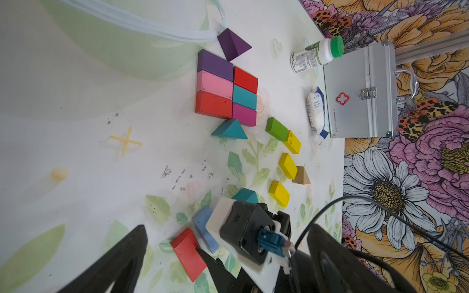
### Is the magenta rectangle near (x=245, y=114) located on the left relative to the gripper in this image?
no

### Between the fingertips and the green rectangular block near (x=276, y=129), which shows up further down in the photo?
the fingertips

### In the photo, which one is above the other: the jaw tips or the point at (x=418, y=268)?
the jaw tips

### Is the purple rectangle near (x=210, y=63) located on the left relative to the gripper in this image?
yes

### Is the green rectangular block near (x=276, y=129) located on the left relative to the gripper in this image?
no

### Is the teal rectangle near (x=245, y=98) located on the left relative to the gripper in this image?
no

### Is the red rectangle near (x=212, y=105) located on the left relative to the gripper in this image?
yes

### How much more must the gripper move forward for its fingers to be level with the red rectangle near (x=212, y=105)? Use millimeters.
187 mm

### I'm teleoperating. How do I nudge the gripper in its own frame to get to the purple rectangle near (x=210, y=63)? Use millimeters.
28 mm left; 74 mm up; 213 mm forward

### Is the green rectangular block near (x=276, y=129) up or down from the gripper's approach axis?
down

